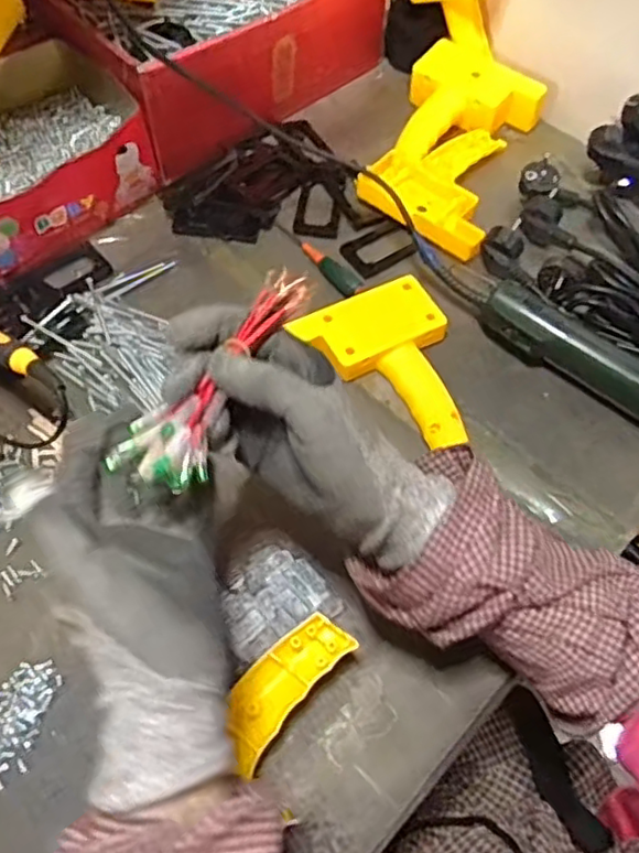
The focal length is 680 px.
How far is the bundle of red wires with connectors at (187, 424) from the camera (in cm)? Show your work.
Edges: (303, 276), (144, 483)
Physical size ~ 13.0 cm
Size in pixels = sqrt((303 - 144)**2 + (483 - 276)**2) = 261 px
Depth = focal length * physical size / size in pixels = 680 * 13.0 / 261 = 33.9 cm
